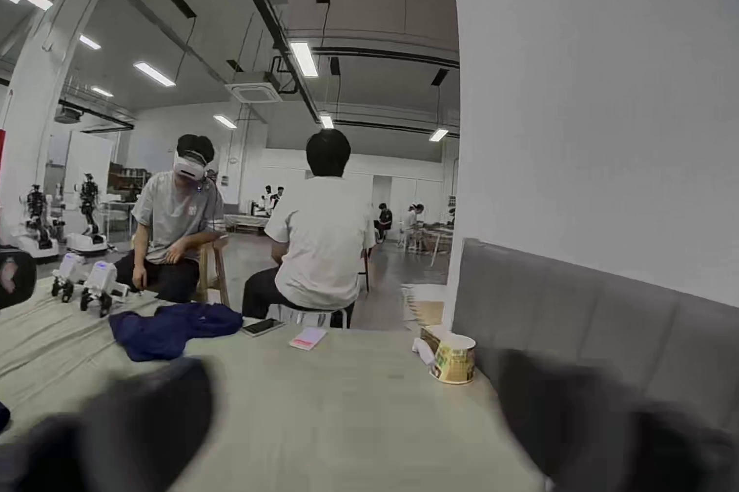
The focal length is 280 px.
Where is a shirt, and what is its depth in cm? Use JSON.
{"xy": [323, 217], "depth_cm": 114.5}
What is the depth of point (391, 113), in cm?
902.6
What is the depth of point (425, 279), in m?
4.23
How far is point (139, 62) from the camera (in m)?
3.66
